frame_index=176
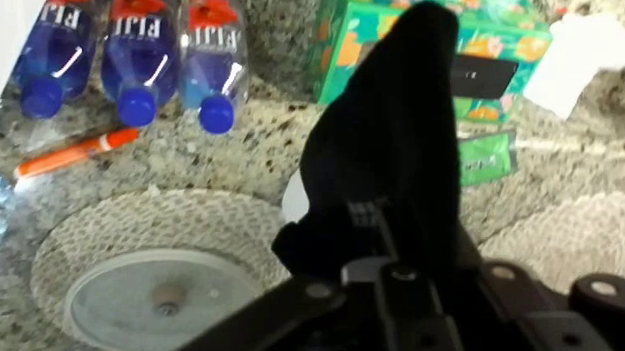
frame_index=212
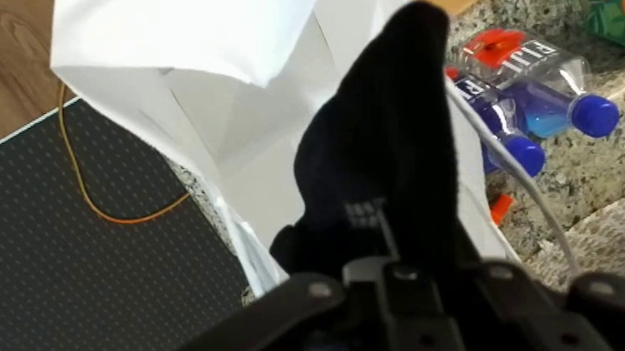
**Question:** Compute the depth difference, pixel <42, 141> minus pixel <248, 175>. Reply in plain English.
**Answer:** It's 0.842 m deeper.

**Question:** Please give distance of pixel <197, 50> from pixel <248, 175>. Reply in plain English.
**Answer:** About 0.310 m.

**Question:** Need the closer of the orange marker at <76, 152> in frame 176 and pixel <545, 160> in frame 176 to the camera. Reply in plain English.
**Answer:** Closer: the orange marker at <76, 152> in frame 176

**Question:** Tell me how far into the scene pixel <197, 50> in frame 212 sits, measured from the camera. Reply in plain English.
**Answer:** 0.214 m.

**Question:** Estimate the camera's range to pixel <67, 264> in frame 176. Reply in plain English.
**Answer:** I'd say 0.715 m.

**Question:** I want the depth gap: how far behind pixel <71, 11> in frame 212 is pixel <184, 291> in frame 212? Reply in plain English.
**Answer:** Estimated 1.367 m.

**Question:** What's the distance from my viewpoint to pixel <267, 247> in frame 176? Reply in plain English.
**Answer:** Estimated at 0.749 m.

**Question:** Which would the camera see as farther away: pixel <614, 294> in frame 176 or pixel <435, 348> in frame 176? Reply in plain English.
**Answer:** I'd go with pixel <614, 294> in frame 176.

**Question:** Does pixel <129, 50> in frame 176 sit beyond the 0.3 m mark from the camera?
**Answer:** yes

